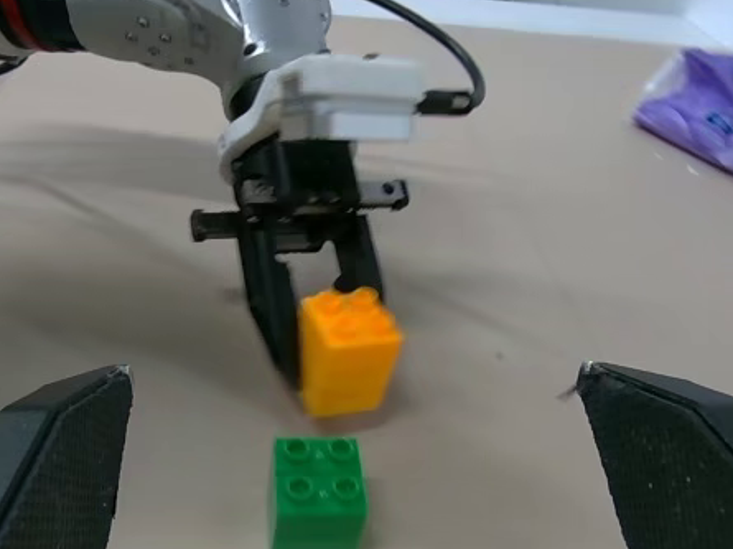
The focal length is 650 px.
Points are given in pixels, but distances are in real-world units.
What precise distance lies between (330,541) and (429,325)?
145mm

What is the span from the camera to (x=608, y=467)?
0.099 metres

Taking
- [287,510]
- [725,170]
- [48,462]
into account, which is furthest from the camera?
[725,170]

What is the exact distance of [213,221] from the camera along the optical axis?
1.010 feet

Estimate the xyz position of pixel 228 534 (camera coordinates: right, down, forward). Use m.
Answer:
(-0.051, 0.097, 0.233)

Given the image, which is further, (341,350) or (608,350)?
(608,350)

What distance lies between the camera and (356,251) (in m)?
0.308

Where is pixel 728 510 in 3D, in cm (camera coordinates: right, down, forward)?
(3.9, 2.5, 7.2)

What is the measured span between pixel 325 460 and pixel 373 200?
0.416 feet

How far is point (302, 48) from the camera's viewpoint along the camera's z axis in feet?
0.961

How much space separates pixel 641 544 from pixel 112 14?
286 mm

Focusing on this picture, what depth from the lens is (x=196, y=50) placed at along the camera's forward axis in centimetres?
29.5

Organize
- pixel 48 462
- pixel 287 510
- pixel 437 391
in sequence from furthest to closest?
pixel 437 391
pixel 287 510
pixel 48 462

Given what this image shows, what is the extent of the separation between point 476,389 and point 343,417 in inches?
2.69

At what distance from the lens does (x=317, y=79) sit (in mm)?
237

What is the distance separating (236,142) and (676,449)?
23.9cm

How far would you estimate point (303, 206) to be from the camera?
0.278 meters

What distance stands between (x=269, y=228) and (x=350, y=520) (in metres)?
0.136

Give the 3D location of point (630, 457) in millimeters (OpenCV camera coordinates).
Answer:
(36, 25, 92)

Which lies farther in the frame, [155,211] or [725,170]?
[725,170]

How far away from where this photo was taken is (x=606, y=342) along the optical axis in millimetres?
357

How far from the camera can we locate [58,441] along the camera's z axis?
0.069 metres

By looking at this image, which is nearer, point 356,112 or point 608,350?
point 356,112
